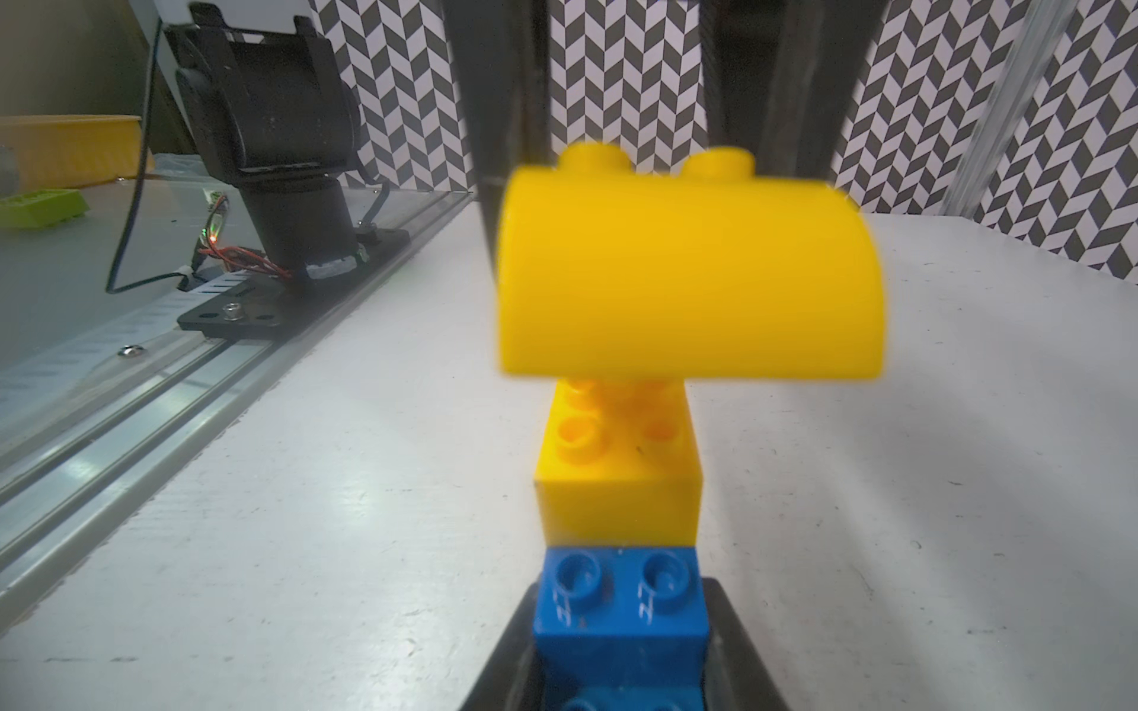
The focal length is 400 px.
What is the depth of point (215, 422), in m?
0.185
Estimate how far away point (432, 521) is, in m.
0.147
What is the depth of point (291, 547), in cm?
13.6
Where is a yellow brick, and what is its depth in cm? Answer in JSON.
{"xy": [618, 480], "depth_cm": 6.7}
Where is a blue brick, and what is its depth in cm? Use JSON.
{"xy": [622, 628], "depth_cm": 6.8}
